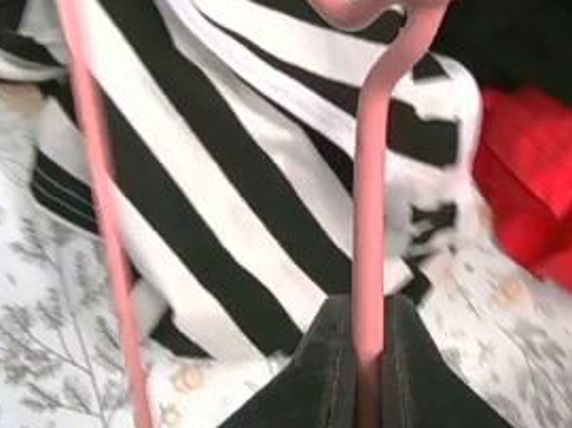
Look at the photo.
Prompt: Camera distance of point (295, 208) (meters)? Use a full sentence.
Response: By my estimate, point (295, 208) is 0.353 m from the camera.

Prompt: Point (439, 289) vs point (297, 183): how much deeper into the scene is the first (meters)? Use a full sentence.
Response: Point (439, 289) sits deeper in the scene than point (297, 183), by 0.067 m.

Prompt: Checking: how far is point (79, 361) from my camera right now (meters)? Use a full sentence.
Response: Seen from the camera, point (79, 361) lies at a depth of 0.391 m.

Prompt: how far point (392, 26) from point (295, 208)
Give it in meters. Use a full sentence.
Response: The vector from point (392, 26) to point (295, 208) has a length of 0.085 m.

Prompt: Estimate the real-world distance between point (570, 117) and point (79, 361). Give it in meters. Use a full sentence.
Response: Measured point to point, point (570, 117) and point (79, 361) are 0.252 m apart.

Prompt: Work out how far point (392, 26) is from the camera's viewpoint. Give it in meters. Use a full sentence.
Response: Seen from the camera, point (392, 26) lies at a depth of 0.329 m.

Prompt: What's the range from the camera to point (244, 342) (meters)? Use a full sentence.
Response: From where the picture was taken, point (244, 342) is about 0.354 m away.

